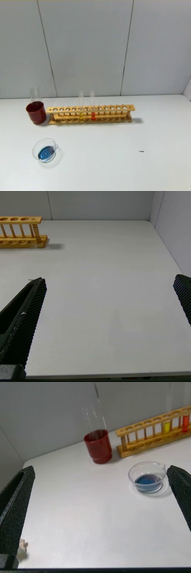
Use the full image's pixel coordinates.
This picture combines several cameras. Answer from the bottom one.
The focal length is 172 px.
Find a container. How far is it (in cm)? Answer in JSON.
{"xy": [145, 462], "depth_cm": 43.9}
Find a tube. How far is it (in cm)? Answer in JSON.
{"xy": [185, 422], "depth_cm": 51.6}
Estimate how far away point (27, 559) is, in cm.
37.4
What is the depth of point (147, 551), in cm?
31.0
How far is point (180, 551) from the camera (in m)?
0.293
